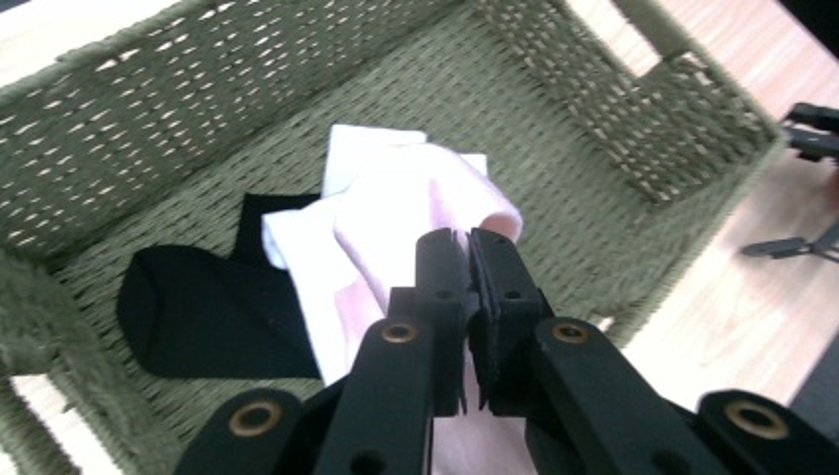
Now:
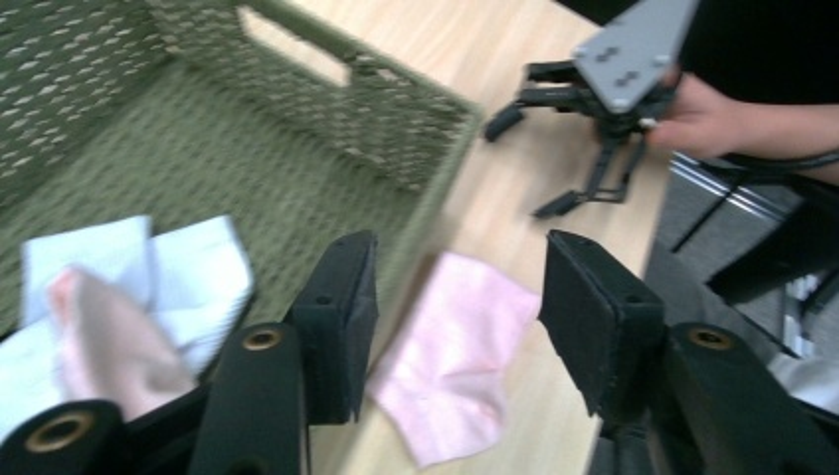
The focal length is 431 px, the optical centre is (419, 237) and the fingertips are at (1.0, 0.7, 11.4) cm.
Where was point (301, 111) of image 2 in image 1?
[569, 83]
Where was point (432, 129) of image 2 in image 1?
[713, 140]
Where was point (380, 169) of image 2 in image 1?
[619, 158]
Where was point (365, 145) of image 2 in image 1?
[617, 132]
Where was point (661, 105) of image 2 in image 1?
out of view
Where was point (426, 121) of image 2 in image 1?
[712, 131]
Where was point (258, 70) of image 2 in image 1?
[547, 34]
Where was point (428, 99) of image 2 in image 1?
[737, 114]
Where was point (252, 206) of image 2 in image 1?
[502, 154]
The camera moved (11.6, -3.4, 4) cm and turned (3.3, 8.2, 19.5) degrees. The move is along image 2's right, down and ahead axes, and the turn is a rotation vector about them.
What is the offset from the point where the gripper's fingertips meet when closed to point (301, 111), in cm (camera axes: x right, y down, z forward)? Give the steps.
Match in image 1: (569, 83)
Lens distortion: small
With the camera's turn undone = (569, 83) rotated by (-3.3, -8.2, -19.5) degrees = (449, 85)
Parallax in x = 449 - 301 = 148 px
Pixels from centre = 449 - 419 = 30 px
Depth = (focal length * move right - pixels from centre * move ahead) / parallax = (431 * 11.6 - 30 * 4) / 148 = (4999.6 - 120) / 148 = 4879.6 / 148 = 33.0 cm
Right of the camera = (x - centre x) * depth / focal length = (301 - 419) * 33.0 / 431 = -9.0 cm
Down from the camera = (y - centre y) * depth / focal length = (111 - 237) * 33.0 / 431 = -9.6 cm
Offset = (right, down, depth) - fingertips = (-9.0, -9.6, 33.0) - (1.0, 0.7, 11.4) = (-10.0, -10.3, 21.6) cm
Between the fingers? no
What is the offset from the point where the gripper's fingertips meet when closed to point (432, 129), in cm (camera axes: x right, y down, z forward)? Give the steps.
Match in image 1: (713, 140)
Lens distortion: small
With the camera's turn undone = (713, 140) rotated by (-3.3, -8.2, -19.5) degrees = (588, 97)
Parallax in x = 588 - 432 = 156 px
Pixels from centre = 588 - 419 = 169 px
Depth = (focal length * move right - pixels from centre * move ahead) / parallax = (431 * 11.6 - 169 * 4) / 156 = (4999.6 - 676) / 156 = 4323.6 / 156 = 27.7 cm
Right of the camera = (x - centre x) * depth / focal length = (432 - 419) * 27.7 / 431 = 0.8 cm
Down from the camera = (y - centre y) * depth / focal length = (129 - 237) * 27.7 / 431 = -6.9 cm
Offset = (right, down, depth) - fingertips = (0.8, -6.9, 27.7) - (1.0, 0.7, 11.4) = (-0.2, -7.6, 16.3) cm
Between the fingers? no
